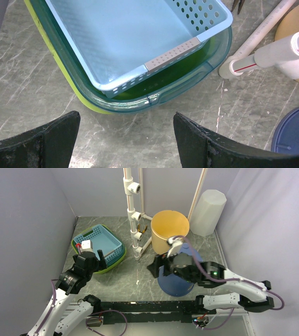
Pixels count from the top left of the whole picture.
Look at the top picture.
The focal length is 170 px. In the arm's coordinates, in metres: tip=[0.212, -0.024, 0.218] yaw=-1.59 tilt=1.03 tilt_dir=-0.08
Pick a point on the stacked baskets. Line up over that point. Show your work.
Stacked baskets: at (131, 35)
Where the gripper would land: (123, 115)
Offset right in the image ≈ 0.016 m
Offset up in the image ≈ 0.147 m
Image right, in the arm's axes = (cos(yaw), sin(yaw)) = (cos(-1.59), sin(-1.59)) = (-0.019, -1.000)
Image up, in the arm's axes = (-sin(yaw), cos(yaw)) = (1.000, -0.019)
Move = offset right * image right + offset up * image up = 0.016 * (-0.019, -1.000) + 0.147 * (1.000, -0.019) = (0.147, -0.019) m
Target = tip + move = (0.212, -0.024) + (0.147, -0.019) = (0.359, -0.043) m
Length of the move = sqrt(0.147^2 + (-0.019)^2) = 0.148 m
Lined up to begin with (within 0.02 m)? 0.148 >= 0.02, so no
